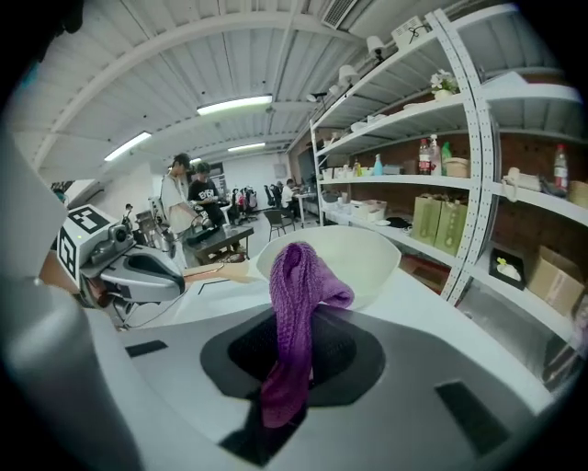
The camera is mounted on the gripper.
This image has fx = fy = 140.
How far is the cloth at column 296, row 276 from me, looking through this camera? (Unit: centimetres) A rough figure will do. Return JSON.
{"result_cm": 9}
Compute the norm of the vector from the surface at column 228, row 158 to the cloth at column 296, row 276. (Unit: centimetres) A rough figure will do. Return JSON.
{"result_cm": 602}
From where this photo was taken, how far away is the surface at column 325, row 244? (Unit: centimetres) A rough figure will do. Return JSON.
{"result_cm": 43}
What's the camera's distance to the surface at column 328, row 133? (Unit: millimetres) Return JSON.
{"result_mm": 2018}
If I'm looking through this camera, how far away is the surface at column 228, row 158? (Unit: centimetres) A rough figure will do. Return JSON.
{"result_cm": 467}
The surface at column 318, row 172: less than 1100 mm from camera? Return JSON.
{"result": false}
